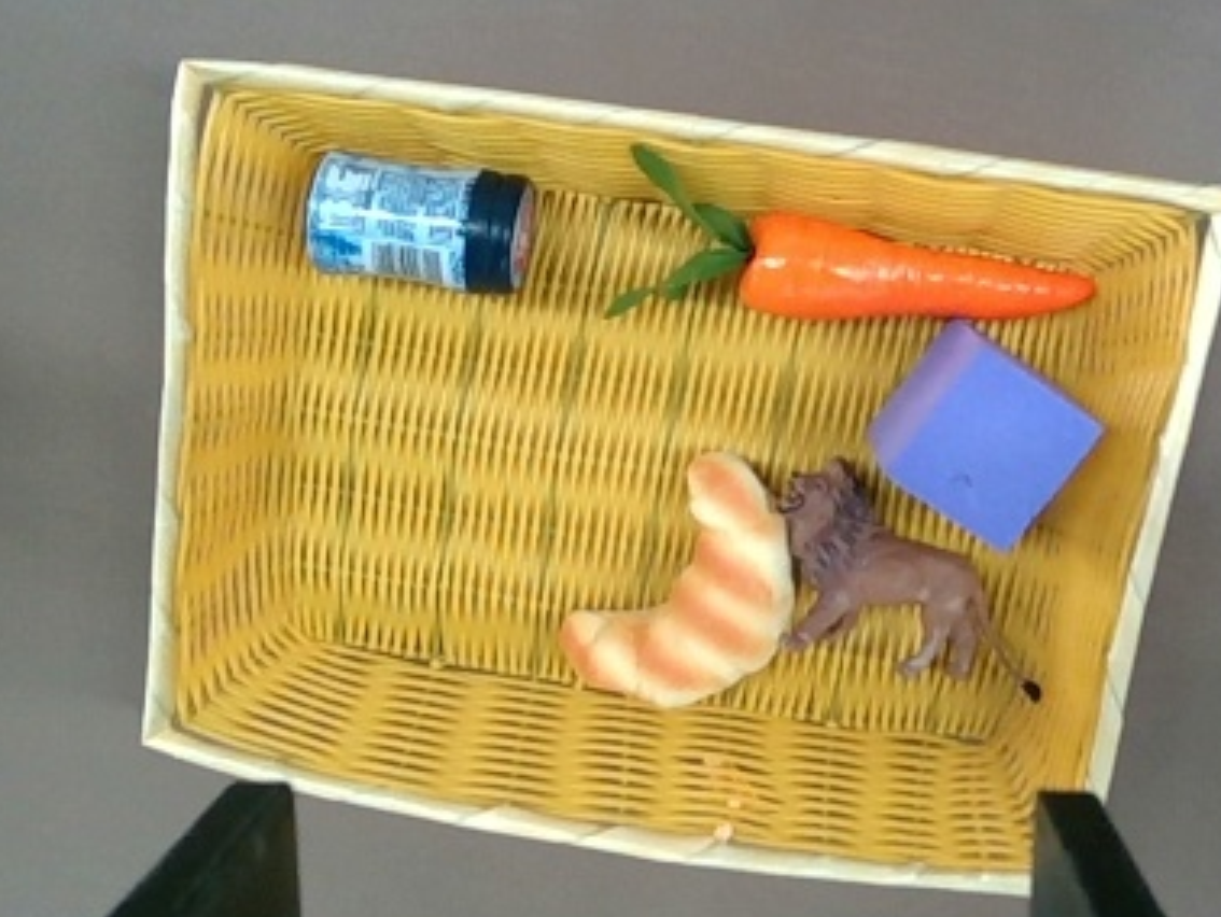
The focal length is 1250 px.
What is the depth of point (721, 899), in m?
0.578
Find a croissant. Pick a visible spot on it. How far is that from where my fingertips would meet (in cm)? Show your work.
Where the fingertips would meet: at (678, 818), depth ≈ 16.4 cm
Croissant: at (676, 650), depth ≈ 51.6 cm
Ahead = object depth - fingertip depth = 51.6 - 16.4 = 35.2 cm
Right of the fingertips ≈ -2.4 cm
Down from the fingertips ≈ 5.9 cm
Distance = sqrt(ahead^2 + right^2 + down^2) = sqrt(35.2^2 + (-2.4)^2 + 5.9^2) = 35.8 cm
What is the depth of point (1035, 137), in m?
0.508
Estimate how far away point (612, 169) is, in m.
0.485
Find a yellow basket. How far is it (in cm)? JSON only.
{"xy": [405, 469], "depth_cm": 54.0}
